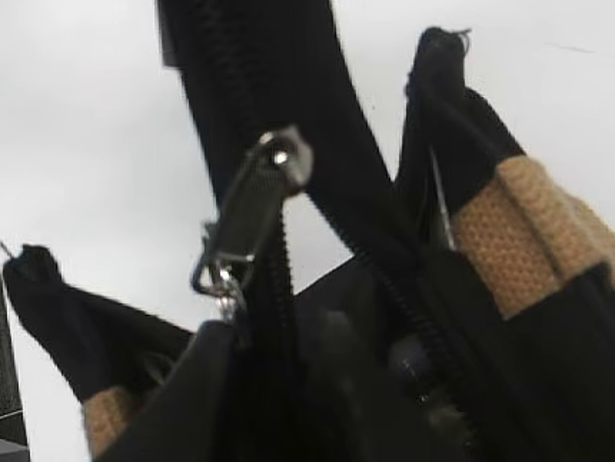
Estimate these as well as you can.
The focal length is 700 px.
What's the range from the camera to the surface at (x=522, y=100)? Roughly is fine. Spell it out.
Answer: thirty-six centimetres
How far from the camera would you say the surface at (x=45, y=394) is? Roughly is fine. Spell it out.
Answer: thirty-two centimetres
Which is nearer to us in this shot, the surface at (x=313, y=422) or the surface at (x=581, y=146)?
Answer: the surface at (x=313, y=422)
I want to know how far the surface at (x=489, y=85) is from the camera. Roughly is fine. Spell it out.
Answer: thirty-seven centimetres
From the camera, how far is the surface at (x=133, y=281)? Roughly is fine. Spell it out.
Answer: thirty-four centimetres
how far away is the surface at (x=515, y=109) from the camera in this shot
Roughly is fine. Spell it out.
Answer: thirty-six centimetres
